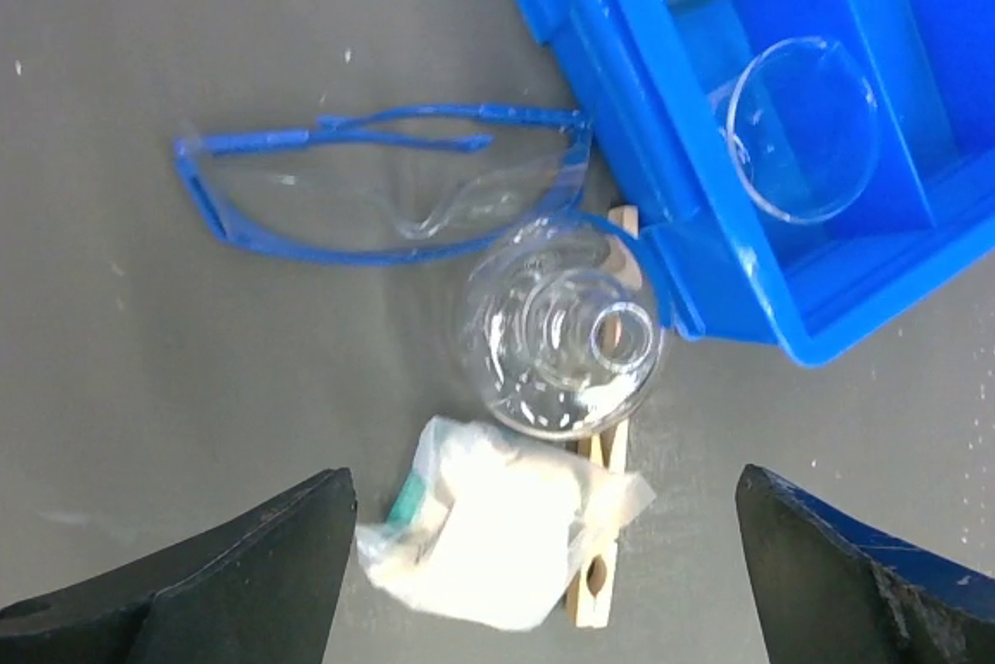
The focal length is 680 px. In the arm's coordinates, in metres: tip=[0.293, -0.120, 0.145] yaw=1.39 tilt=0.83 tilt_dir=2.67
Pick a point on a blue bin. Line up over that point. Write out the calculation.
Blue bin: at (968, 62)
Going straight down, the gripper lands at: (469, 434)
Error right in the image: about 0.229 m
Error up in the image: about 0.154 m
Image right, in the arm's axes = (cos(yaw), sin(yaw)) = (cos(1.39), sin(1.39)) = (0.180, 0.984)
Image up, in the arm's axes = (-sin(yaw), cos(yaw)) = (-0.984, 0.180)
Move = error right * image right + error up * image up = 0.229 * (0.180, 0.984) + 0.154 * (-0.984, 0.180) = (-0.110, 0.253) m
Goal = tip + move = (0.293, -0.120) + (-0.110, 0.253) = (0.183, 0.133) m
Length of the move = sqrt((-0.110)^2 + 0.253^2) = 0.276 m
Lined up before moving (within 0.02 m)? 0.276 >= 0.02, so no
